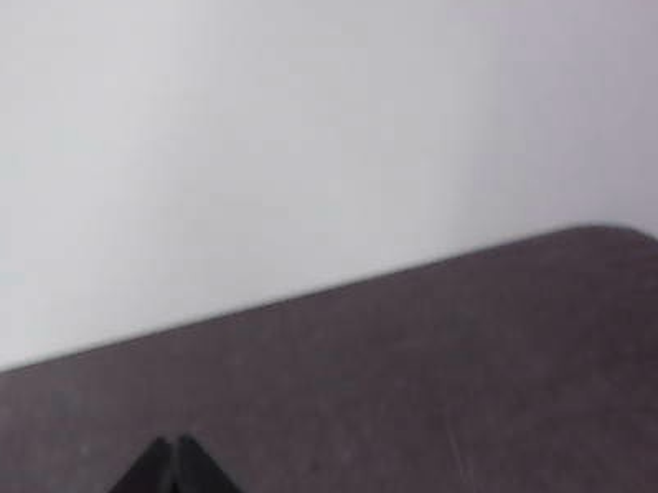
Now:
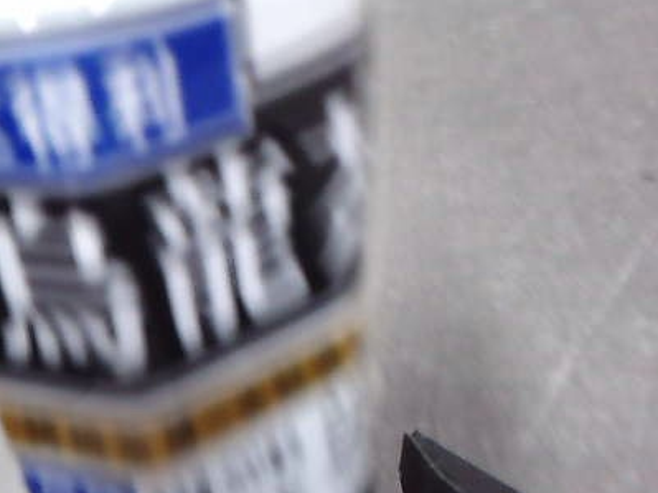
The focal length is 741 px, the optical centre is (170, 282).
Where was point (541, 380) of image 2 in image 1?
out of view
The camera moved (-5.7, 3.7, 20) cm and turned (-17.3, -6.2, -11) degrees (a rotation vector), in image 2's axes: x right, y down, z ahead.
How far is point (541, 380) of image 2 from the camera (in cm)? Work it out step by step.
Match in image 1: out of view, so can't triangulate
Depth by eye ≈ 23.3 cm
